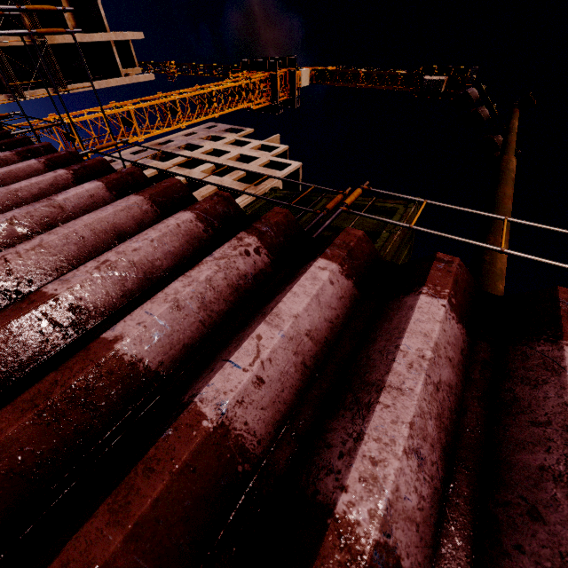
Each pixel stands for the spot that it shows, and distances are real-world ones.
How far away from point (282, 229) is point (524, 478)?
1.46 m

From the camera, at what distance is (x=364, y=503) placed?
0.70 m

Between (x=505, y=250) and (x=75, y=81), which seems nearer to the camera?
(x=505, y=250)

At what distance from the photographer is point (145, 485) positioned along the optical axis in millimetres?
742

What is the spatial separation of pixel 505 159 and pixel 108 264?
6.74m

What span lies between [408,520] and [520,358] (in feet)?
2.51

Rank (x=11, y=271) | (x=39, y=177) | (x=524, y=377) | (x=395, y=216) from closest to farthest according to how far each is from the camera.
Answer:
(x=524, y=377), (x=11, y=271), (x=39, y=177), (x=395, y=216)

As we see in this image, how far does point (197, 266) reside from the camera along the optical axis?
1.41 metres

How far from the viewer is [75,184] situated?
2.43 metres

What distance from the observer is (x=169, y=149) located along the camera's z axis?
32.9m

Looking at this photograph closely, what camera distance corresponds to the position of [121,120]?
25312mm

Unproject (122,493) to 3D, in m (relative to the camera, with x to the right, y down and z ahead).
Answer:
(-0.42, 0.54, 0.73)

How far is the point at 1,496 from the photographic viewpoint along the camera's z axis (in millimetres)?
800

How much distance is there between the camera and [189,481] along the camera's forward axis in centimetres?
77

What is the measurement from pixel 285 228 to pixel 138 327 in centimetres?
100

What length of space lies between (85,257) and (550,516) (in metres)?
2.23

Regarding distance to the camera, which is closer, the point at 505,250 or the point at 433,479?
the point at 433,479

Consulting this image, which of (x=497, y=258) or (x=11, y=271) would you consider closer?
(x=11, y=271)

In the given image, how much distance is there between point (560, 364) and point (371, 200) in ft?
11.1

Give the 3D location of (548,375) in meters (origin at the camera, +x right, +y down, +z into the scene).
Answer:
(0.91, 0.32, 0.98)

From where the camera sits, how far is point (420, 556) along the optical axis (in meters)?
0.71

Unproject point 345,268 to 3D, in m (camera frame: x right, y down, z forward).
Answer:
(0.31, -0.08, 1.43)

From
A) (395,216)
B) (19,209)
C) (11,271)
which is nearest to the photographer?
(11,271)
